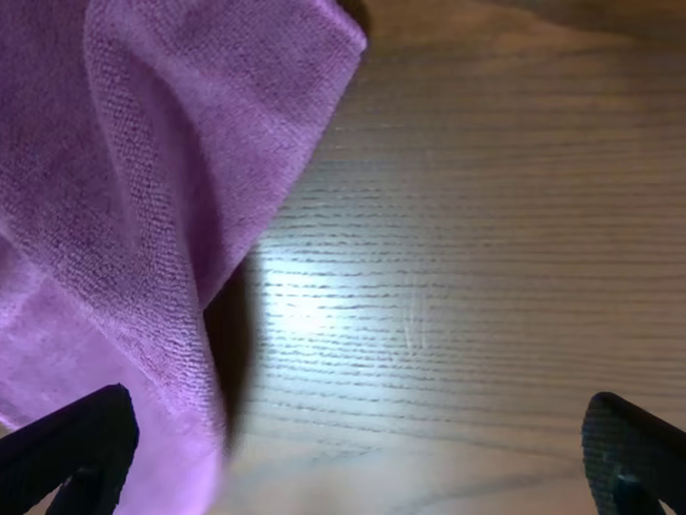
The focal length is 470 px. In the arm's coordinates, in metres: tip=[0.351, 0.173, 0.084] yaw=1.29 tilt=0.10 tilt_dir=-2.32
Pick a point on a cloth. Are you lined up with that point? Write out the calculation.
Cloth: pixel (116, 119)
Going straight down, the gripper lands at: (377, 253)
Gap right in the picture ~ -0.084 m
Gap up in the picture ~ 0.053 m
Picture right, in the arm's axes = (cos(yaw), sin(yaw)) = (cos(1.29), sin(1.29)) = (0.277, 0.961)
Picture up, in the arm's axes = (-sin(yaw), cos(yaw)) = (-0.961, 0.277)
Move = gap right * picture right + gap up * picture up = -0.084 * (0.277, 0.961) + 0.053 * (-0.961, 0.277) = (-0.074, -0.066) m
New position = tip + move = (0.351, 0.173) + (-0.074, -0.066) = (0.277, 0.107) m
Distance to move = sqrt((-0.074)**2 + (-0.066)**2) = 0.099 m
Lined up (within 0.02 m)? 0.099 >= 0.02, so no
